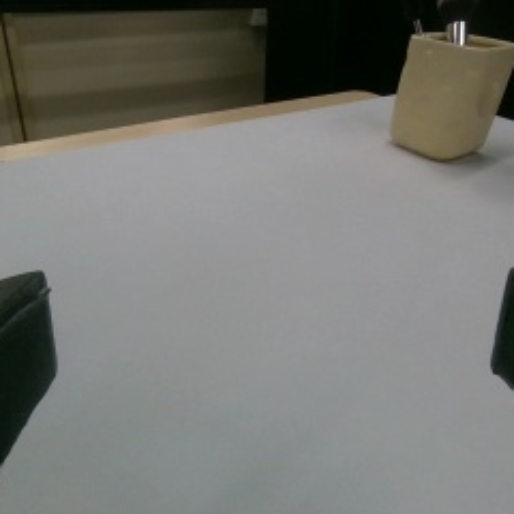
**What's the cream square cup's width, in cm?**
9.7cm

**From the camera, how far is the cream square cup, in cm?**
43.2cm

